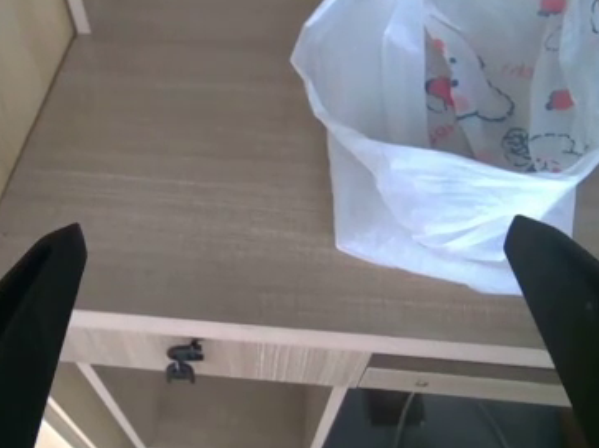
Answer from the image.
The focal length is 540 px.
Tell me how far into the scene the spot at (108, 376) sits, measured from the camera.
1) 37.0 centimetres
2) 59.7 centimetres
2
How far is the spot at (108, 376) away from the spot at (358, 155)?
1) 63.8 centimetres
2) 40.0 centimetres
2
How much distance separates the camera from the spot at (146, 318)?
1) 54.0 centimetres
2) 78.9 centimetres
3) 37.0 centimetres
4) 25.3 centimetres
3
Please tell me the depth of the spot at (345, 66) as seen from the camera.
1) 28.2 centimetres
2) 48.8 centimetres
2
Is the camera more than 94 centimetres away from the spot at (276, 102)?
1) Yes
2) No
2
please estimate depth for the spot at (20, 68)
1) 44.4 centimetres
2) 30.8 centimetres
1
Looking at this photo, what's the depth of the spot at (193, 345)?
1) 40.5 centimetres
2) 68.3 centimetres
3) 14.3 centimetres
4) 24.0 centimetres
1
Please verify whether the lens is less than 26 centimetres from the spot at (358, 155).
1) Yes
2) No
2
